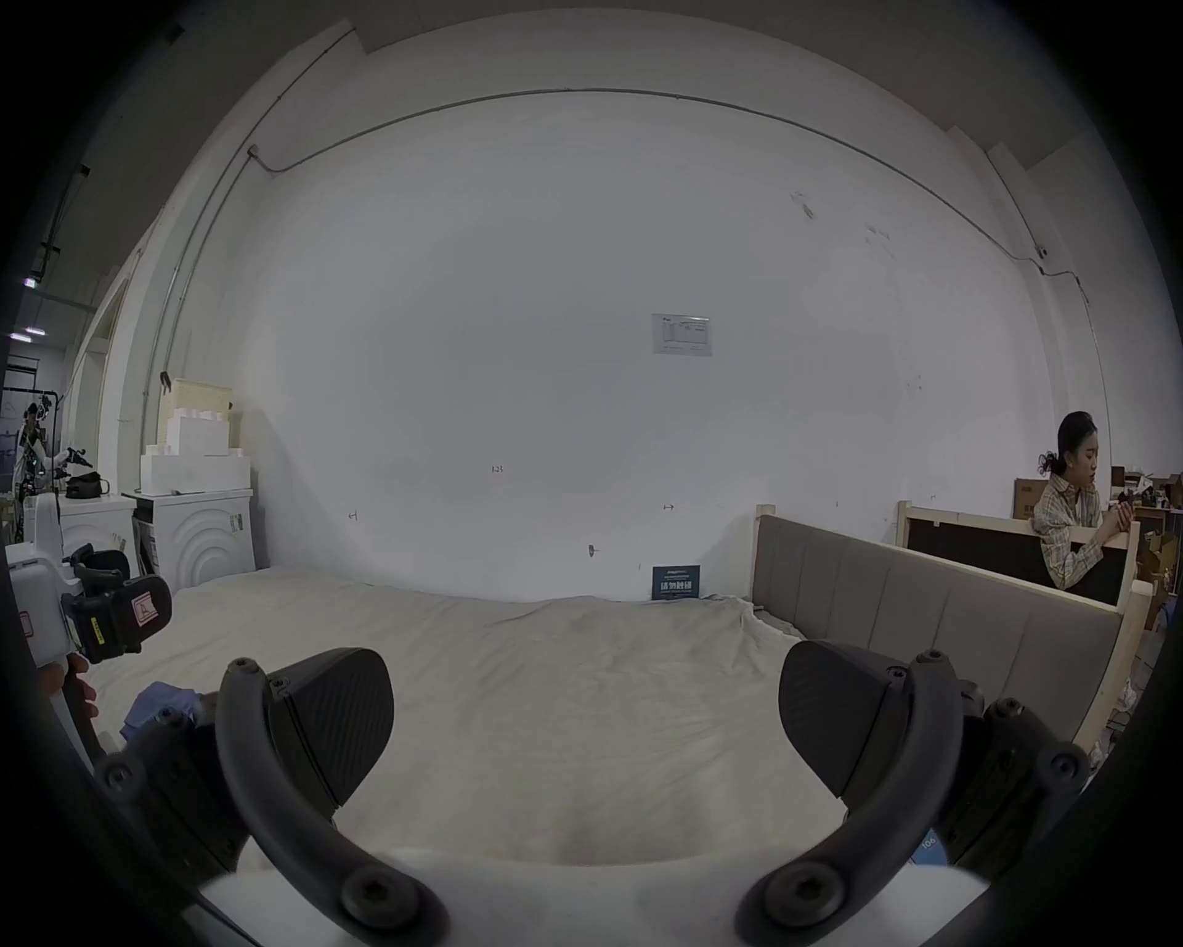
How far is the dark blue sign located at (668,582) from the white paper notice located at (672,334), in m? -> That's roughly 0.914m.
